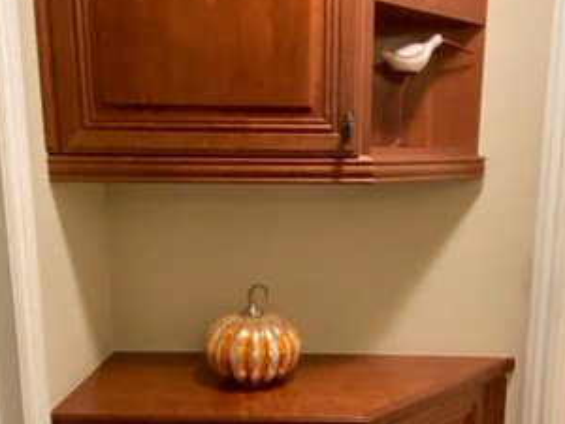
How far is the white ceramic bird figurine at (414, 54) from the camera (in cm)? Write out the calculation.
Endpoints: (378, 53), (443, 42)
Real size ≈ 14.0 cm
Apparent size = √((443 - 378)² + (53 - 42)²) = 66 px
Focal length ≈ 620 px
Distance = focal length · real size / apparent size = 620 · 14.0 / 66 = 131.5 cm
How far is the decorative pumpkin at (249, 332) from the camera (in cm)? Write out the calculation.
Endpoints: (222, 379), (283, 318)
Real size ≈ 18.9 cm
Apparent size = √((283 - 222)² + (379 - 318)²) = 86 px
Distance = focal length · real size / apparent size = 620 · 18.9 / 86 = 136.3 cm
